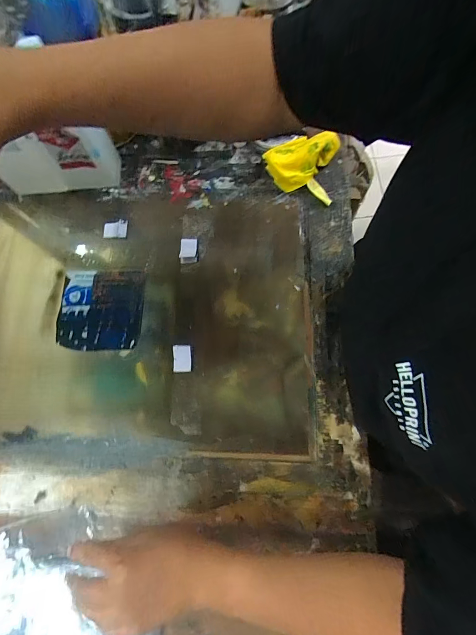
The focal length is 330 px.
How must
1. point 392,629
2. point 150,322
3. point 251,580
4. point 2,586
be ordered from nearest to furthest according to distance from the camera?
point 392,629
point 251,580
point 2,586
point 150,322

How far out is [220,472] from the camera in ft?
1.497

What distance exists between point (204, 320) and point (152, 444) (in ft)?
2.416

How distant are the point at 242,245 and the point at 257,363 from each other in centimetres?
23.3

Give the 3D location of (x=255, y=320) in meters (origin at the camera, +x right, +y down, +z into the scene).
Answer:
(0.040, 0.008, 0.744)

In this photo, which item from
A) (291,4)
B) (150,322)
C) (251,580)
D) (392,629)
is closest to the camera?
(392,629)

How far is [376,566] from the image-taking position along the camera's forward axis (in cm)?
33.2

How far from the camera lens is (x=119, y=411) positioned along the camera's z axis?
1.210 m

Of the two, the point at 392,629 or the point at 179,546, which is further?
the point at 179,546

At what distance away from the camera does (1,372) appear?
513 mm

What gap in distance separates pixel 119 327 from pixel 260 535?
1.175 feet

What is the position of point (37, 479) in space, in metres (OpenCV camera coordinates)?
(-0.282, 0.228, 0.462)

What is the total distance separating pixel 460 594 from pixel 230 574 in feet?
0.746

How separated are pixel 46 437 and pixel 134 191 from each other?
0.422 meters

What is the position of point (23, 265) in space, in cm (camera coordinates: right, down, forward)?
(-37.7, -9.2, 57.8)

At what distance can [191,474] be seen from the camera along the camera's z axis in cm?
45.6

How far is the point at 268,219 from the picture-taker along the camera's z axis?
0.560 metres

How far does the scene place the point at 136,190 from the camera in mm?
584

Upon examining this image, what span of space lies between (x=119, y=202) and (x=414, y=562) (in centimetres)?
65.6

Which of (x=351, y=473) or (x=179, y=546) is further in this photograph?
(x=351, y=473)

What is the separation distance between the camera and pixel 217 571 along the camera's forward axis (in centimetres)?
33.5

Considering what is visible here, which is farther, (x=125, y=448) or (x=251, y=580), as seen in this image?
(x=125, y=448)

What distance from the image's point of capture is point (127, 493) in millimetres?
453
